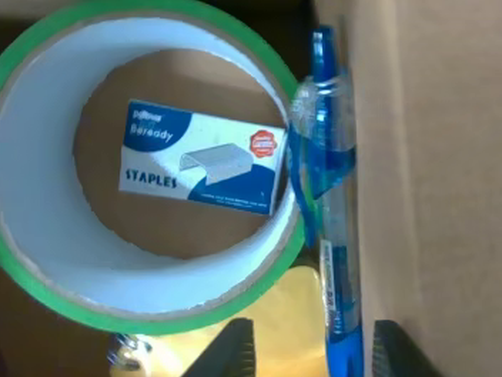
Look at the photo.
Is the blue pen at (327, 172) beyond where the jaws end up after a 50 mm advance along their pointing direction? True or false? False.
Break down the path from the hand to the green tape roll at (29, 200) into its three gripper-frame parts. My fingers reach the green tape roll at (29, 200) once I move 79 mm to the left, 11 mm up and 40 mm forward.
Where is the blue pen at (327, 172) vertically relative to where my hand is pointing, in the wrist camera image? To bring the jaws onto the blue pen at (327, 172) vertically in the wrist view, the gripper should travel 24 mm up.
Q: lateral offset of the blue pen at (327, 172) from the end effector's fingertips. The lateral move that lines the hand up with the blue pen at (327, 172) is 3 mm to the right.
